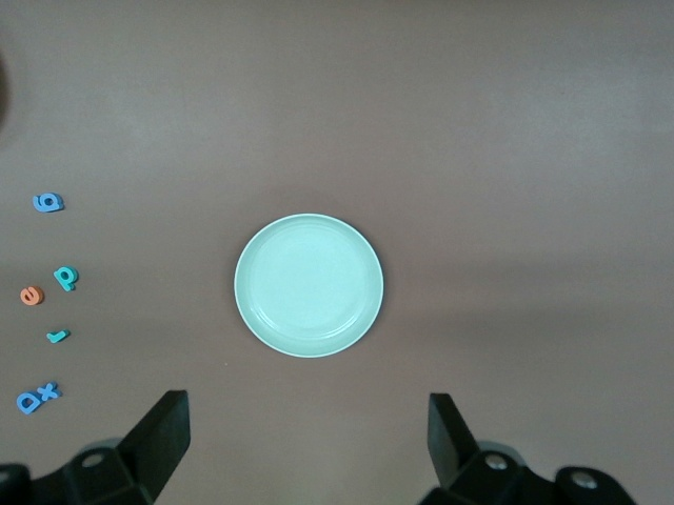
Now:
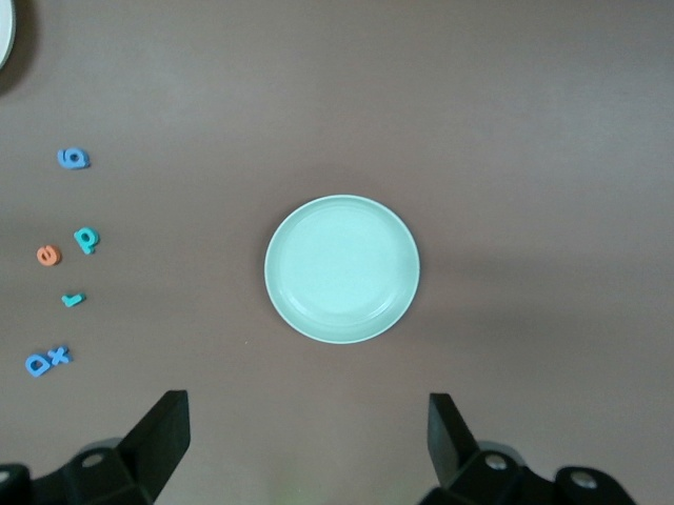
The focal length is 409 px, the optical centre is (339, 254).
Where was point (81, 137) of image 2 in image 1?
[54, 182]
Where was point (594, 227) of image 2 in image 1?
[550, 223]
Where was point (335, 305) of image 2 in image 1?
[307, 320]
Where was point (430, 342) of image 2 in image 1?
[403, 349]
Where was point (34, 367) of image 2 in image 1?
[25, 405]
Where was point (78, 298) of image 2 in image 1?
[62, 334]
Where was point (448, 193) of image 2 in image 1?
[404, 203]
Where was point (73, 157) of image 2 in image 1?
[47, 201]
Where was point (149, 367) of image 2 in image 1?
[135, 396]
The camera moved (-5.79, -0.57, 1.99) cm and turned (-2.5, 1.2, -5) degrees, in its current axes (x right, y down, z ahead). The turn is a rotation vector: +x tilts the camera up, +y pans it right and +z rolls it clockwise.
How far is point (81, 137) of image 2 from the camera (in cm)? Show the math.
Same point in image 1: (54, 182)
Lens distortion: small
Without the rotation = (54, 182) rotated by (2.5, -1.2, 5) degrees = (46, 137)
Parallax in x = 46 - 81 = -35 px
Pixels from centre = 46 - 339 = -293 px
Depth = (focal length * move right - pixels from centre * move ahead) / parallax = (409 * (-5.79) - (-293) * 1.99) / (-35) = (-2368.11 - (-583.07)) / (-35) = -1785.04 / (-35) = 51.0 cm
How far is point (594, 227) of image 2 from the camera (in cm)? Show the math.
Same point in image 1: (550, 223)
Lens distortion: small
Without the rotation = (550, 223) rotated by (2.5, -1.2, 5) degrees = (543, 223)
Parallax in x = 543 - 594 = -51 px
Pixels from centre = 543 - 339 = 204 px
Depth = (focal length * move right - pixels from centre * move ahead) / parallax = (409 * (-5.79) - 204 * 1.99) / (-51) = (-2368.11 - 405.96) / (-51) = -2774.07 / (-51) = 54.4 cm
